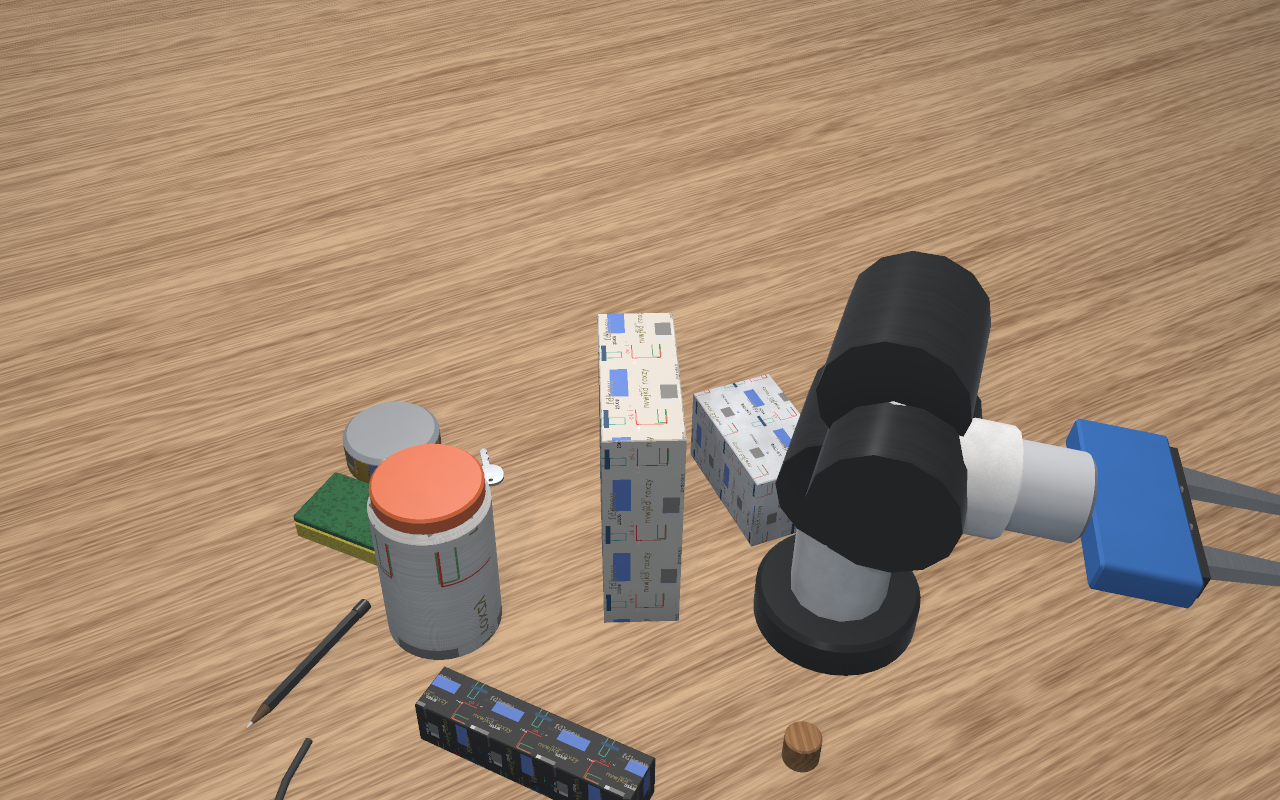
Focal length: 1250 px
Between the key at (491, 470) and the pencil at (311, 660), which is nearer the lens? the pencil
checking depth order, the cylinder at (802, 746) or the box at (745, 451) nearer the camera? the cylinder
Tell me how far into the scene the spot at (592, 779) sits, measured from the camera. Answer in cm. 82.5 cm
